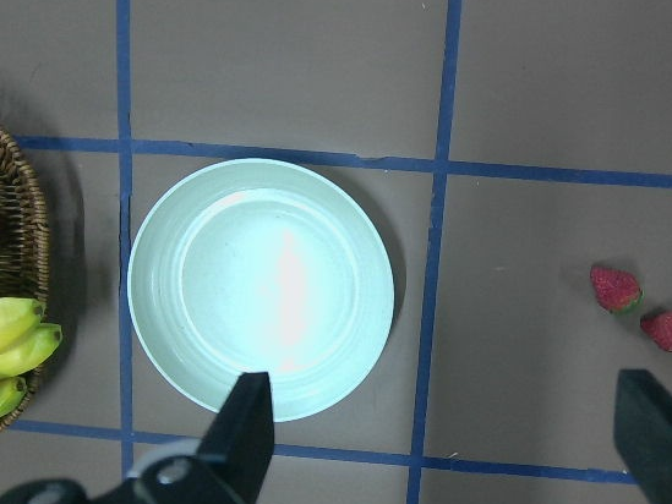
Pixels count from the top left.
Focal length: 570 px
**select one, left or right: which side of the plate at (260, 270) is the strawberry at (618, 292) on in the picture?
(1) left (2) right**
(2) right

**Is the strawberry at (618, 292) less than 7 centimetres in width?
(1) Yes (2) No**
(1) Yes

